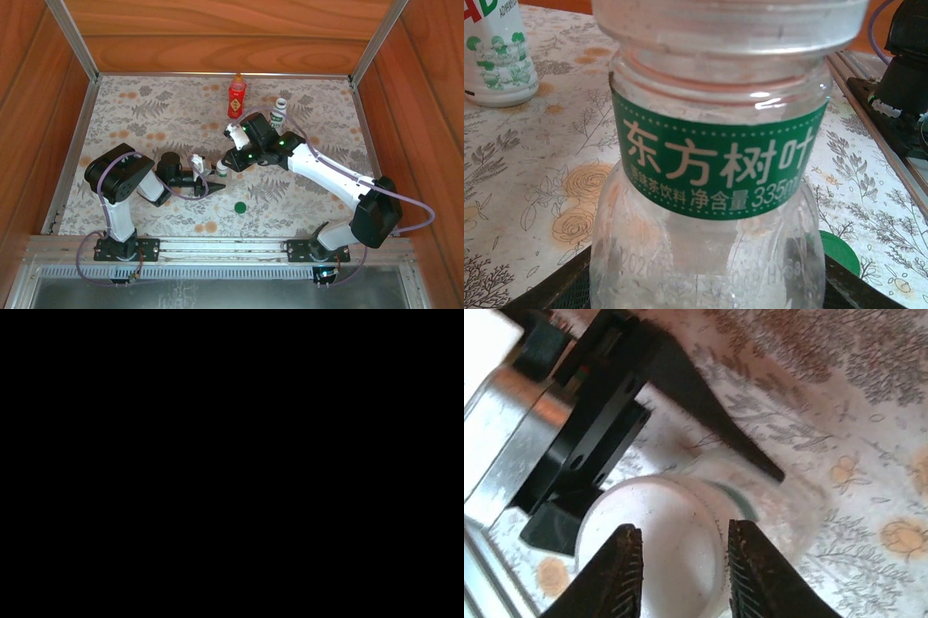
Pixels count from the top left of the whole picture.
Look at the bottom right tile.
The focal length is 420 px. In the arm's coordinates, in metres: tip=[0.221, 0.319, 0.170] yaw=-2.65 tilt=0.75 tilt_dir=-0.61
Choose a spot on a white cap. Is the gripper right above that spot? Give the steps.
White cap: pixel (657, 571)
Spot straight below the gripper: (687, 542)
Error right in the image ≈ -0.006 m
Error up in the image ≈ -0.007 m
Image right, in the arm's axes = (cos(yaw), sin(yaw)) = (cos(-2.65), sin(-2.65)) = (-0.882, -0.472)
Image up, in the arm's axes = (-sin(yaw), cos(yaw)) = (0.472, -0.882)
Move = error right × image right + error up × image up = -0.006 × (-0.882, -0.472) + (-0.007) × (0.472, -0.882) = (0.002, 0.009) m
Goal = tip + move = (0.221, 0.319) + (0.002, 0.009) = (0.223, 0.328) m
Length of the move = √(0.002² + 0.009²) = 0.009 m
Lined up (within 0.02 m)? 0.009 < 0.02, so yes
